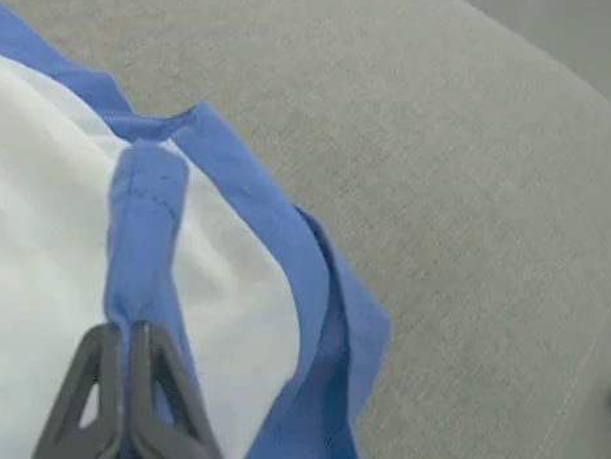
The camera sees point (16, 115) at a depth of twenty-three centimetres.
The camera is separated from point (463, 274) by thirty-two centimetres.
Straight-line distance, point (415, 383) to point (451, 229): nine centimetres.
